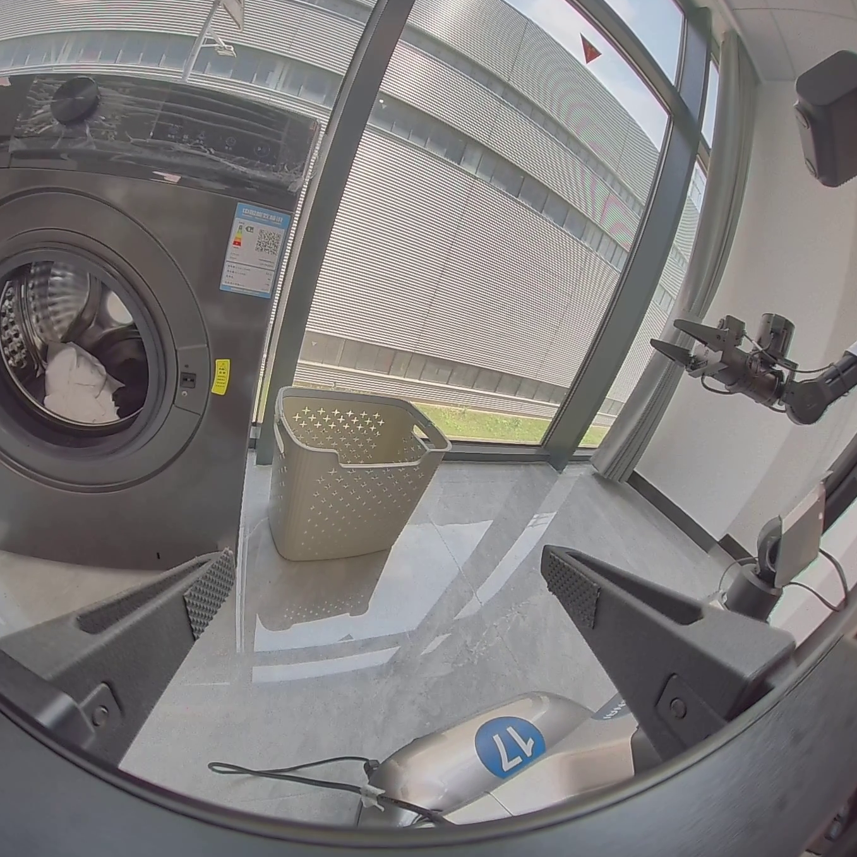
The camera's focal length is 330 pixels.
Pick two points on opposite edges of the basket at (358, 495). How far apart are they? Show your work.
Actual span: about 42.1 cm
Opposite edges: (355, 556), (363, 394)
Span in the image = sqrt((363 - 355)^2 + (556 - 394)^2) = 162 px
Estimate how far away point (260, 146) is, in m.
0.320
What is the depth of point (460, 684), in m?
0.531
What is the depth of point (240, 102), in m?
0.293
